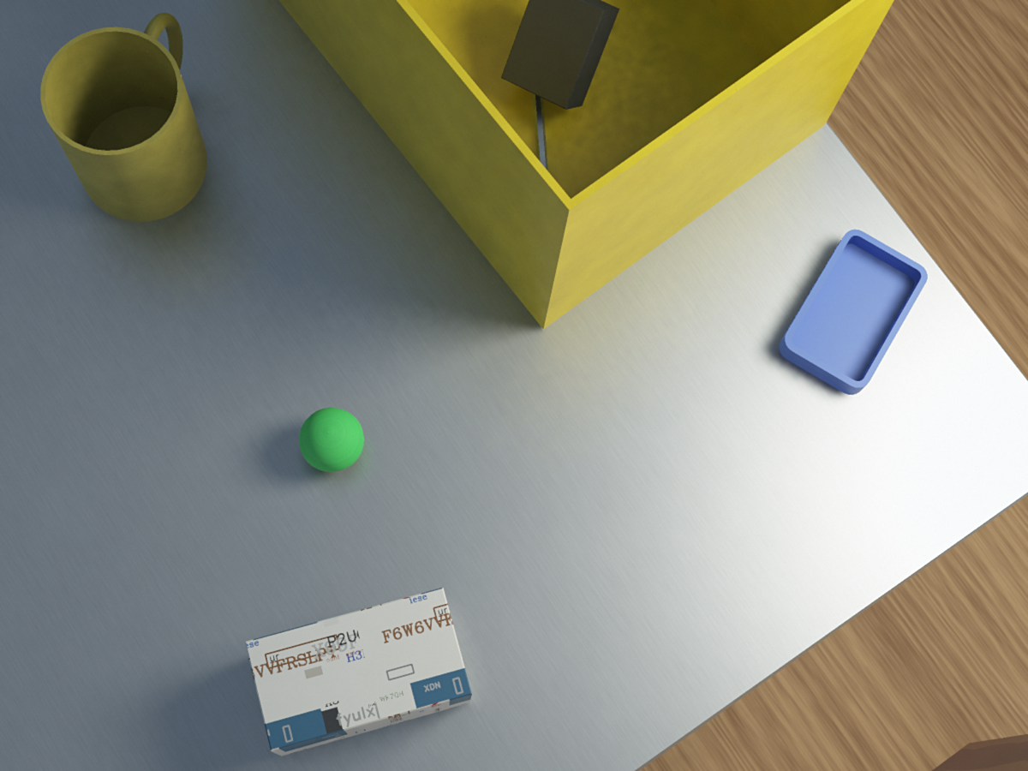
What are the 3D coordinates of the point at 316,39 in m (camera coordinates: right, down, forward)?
(-0.142, -0.248, 1.128)

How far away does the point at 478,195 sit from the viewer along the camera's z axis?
1021mm

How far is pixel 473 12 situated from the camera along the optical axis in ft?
3.780

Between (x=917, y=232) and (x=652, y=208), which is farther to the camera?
(x=917, y=232)

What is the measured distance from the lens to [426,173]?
110.0cm

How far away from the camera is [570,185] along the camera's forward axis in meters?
1.119

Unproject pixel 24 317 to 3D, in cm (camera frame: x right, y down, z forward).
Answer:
(-33.5, -4.7, 107.7)

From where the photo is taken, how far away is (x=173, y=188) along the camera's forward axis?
3.507ft

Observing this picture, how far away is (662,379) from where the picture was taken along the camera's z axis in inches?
42.77

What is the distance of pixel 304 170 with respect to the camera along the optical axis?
111.6 centimetres

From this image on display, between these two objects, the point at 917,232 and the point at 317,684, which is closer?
the point at 317,684

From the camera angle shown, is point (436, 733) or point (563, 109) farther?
point (563, 109)

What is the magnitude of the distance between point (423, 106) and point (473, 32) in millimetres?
170

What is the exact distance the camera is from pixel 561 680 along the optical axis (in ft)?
3.372

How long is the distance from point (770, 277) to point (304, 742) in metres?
0.454

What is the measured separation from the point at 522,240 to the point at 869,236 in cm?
26.5

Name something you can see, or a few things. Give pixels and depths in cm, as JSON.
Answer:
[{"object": "box", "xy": [559, 48], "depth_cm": 108.6}, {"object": "tray", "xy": [853, 312], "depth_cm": 110.3}]

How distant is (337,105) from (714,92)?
27.4 centimetres
